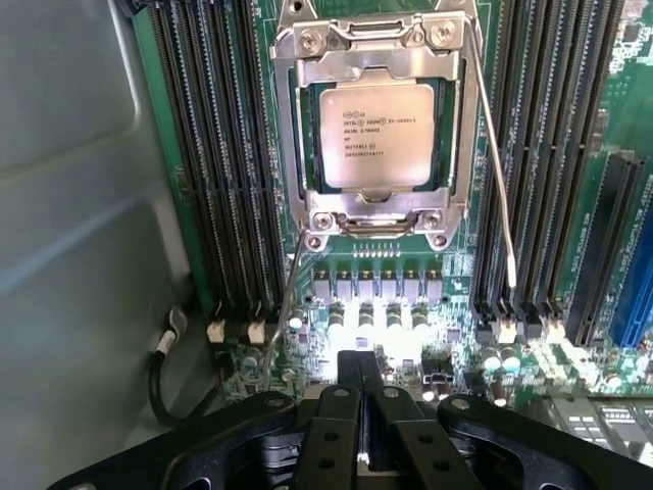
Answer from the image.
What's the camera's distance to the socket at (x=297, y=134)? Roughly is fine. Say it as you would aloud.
one hundred sixty-two millimetres

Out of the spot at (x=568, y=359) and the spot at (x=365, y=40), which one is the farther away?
the spot at (x=568, y=359)

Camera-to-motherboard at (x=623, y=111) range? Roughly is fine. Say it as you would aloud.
one hundred forty-nine millimetres

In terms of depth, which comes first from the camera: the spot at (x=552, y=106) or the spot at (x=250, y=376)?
the spot at (x=552, y=106)

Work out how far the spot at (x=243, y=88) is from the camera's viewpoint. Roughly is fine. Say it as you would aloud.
one hundred fifty-seven millimetres

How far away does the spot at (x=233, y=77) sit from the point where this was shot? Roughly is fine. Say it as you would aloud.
one hundred fifty-four millimetres

